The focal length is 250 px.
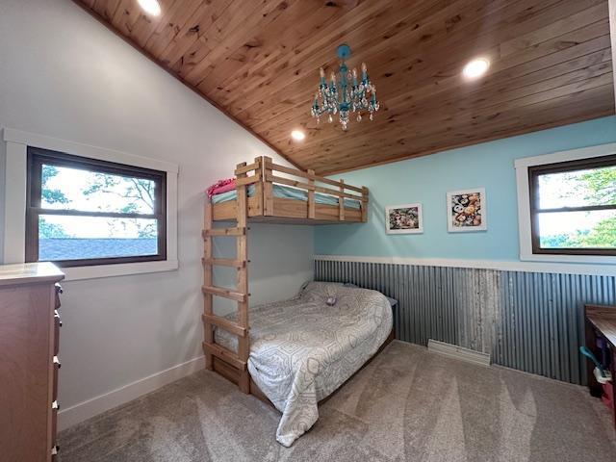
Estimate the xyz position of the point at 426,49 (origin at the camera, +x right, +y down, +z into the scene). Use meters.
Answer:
(0.94, -1.43, 1.96)

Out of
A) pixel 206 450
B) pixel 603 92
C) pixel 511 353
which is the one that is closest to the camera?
pixel 206 450

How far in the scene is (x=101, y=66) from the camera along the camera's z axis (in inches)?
85.3

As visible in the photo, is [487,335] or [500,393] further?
[487,335]

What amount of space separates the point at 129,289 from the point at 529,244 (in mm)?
3939

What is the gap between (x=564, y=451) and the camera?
62.9 inches

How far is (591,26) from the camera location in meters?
1.63

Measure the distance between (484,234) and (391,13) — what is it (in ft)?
7.76

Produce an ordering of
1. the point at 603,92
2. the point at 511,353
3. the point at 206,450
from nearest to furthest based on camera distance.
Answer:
the point at 206,450, the point at 603,92, the point at 511,353

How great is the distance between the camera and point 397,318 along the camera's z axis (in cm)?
341

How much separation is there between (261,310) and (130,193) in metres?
1.94

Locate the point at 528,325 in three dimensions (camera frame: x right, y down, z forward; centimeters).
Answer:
(227, 97, 255)

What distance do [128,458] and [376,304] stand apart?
2.52m

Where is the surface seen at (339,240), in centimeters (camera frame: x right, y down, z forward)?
(51, 15, 404)

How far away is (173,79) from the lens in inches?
104

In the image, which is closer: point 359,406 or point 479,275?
point 359,406

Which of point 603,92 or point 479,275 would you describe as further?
point 479,275

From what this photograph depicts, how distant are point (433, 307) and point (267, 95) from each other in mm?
3201

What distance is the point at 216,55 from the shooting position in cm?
233

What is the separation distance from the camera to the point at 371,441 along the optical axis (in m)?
1.71

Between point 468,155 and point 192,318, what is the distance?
11.9ft

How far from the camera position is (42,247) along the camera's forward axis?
6.24 feet

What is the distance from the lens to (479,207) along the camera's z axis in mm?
2830
